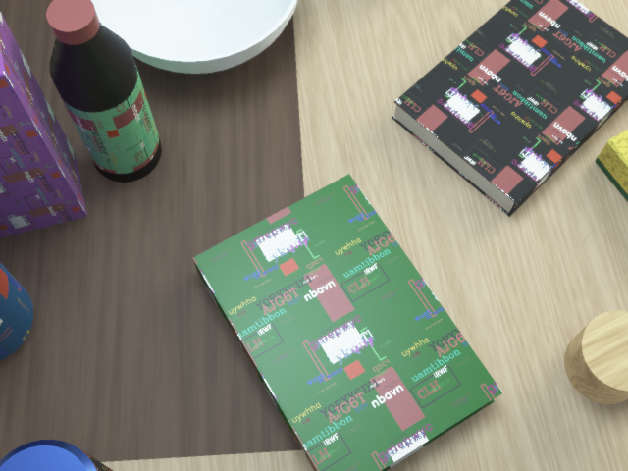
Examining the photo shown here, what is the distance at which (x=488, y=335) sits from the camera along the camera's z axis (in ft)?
1.987

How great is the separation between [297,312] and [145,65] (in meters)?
0.269

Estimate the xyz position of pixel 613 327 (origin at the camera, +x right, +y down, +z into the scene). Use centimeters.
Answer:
(20.8, 6.4, 56.5)

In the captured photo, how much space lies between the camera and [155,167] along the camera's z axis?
0.660m

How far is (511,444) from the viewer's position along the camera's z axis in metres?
0.574

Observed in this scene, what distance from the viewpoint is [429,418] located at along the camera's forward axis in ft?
1.813

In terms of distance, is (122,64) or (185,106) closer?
(122,64)

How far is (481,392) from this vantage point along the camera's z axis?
22.05 inches

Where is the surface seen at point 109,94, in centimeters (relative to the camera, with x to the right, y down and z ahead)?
(-13.7, -9.5, 54.7)

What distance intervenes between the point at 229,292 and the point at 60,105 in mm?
234

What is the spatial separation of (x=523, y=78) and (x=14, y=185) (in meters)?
0.406

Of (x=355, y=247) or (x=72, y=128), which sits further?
(x=72, y=128)

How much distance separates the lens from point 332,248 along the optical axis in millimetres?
603

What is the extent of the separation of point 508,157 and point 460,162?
0.037 metres

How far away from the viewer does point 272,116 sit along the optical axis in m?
0.681

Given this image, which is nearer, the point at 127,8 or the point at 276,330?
the point at 276,330

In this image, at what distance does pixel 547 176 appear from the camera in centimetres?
64.2

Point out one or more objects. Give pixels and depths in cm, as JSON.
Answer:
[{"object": "book", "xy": [344, 332], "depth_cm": 57.7}]
